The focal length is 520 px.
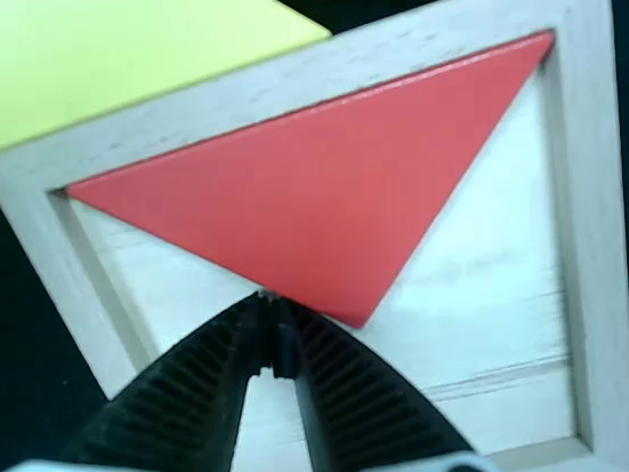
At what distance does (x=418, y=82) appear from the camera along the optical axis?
0.376ft

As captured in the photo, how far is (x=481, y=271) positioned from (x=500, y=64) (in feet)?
0.169

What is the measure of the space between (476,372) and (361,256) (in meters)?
0.051

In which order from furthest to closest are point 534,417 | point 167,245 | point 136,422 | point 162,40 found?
1. point 534,417
2. point 167,245
3. point 162,40
4. point 136,422

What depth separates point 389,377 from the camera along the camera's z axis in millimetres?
100

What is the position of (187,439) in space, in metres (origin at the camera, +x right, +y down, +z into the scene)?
(-0.021, 0.034, 0.086)

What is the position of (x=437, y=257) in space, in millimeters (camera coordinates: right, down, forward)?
(32, 6, 135)

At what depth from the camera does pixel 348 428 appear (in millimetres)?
89

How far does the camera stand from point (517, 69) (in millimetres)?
114

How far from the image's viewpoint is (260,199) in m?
0.124

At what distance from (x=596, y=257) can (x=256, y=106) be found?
0.293 feet

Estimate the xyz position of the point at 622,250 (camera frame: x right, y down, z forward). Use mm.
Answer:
(75, 4, 129)

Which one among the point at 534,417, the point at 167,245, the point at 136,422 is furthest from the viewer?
the point at 534,417

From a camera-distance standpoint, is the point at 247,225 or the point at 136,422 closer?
the point at 136,422

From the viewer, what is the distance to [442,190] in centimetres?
12.4

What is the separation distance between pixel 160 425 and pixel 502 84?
0.098m

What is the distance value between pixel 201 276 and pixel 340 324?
40 millimetres

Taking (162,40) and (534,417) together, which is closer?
(162,40)

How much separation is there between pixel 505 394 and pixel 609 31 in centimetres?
9.8

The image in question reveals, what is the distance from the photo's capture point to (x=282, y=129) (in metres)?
0.118

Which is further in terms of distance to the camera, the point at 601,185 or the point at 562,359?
the point at 562,359

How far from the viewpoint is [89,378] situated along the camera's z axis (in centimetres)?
14.4

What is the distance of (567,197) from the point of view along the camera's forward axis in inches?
4.92
